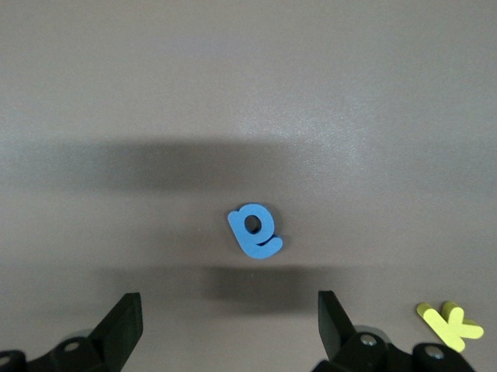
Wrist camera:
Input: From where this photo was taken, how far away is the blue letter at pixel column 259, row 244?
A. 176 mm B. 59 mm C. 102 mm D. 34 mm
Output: A.
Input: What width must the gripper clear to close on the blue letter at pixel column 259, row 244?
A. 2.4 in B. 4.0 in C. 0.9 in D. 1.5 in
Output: C.
